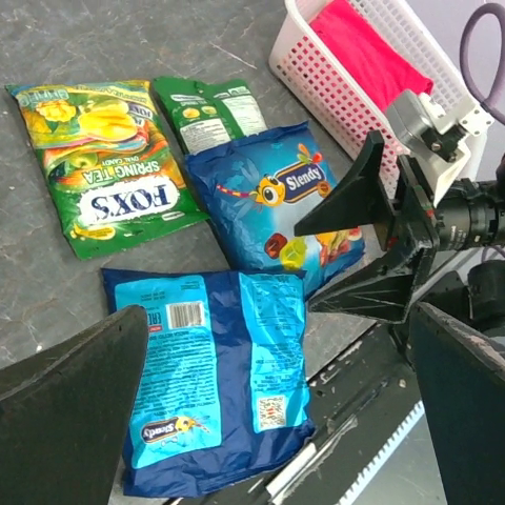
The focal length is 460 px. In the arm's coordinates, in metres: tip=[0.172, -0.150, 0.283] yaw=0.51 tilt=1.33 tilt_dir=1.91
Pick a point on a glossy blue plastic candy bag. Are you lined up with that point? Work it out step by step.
Glossy blue plastic candy bag: at (219, 426)
Going straight down, the gripper lands at: (81, 388)
Gap right in the image ≈ 0.108 m
Gap up in the image ≈ -0.027 m
Image right, in the arm's axes = (cos(yaw), sin(yaw)) = (cos(0.51), sin(0.51)) = (0.873, 0.488)
Image up, in the arm's axes = (-sin(yaw), cos(yaw)) = (-0.488, 0.873)
Move = gap right × image right + gap up × image up = 0.108 × (0.873, 0.488) + (-0.027) × (-0.488, 0.873) = (0.107, 0.029) m
New position = tip + move = (0.172, -0.150) + (0.107, 0.029) = (0.279, -0.121) m
Distance to move = √(0.107² + 0.029²) = 0.111 m
Lined up (within 0.02 m)? 0.111 ≥ 0.02, so no
